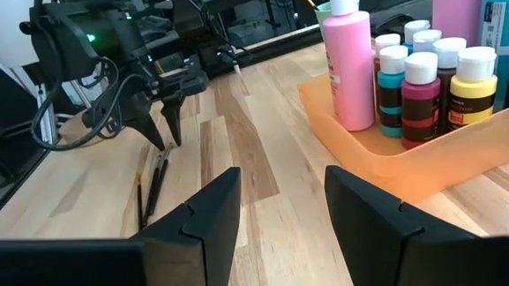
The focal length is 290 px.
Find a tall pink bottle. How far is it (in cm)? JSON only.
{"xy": [348, 24], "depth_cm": 29.2}
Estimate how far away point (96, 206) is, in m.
0.371
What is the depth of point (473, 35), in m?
0.307
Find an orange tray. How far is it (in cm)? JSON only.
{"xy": [415, 172], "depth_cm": 22.6}
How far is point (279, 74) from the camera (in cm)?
59.4
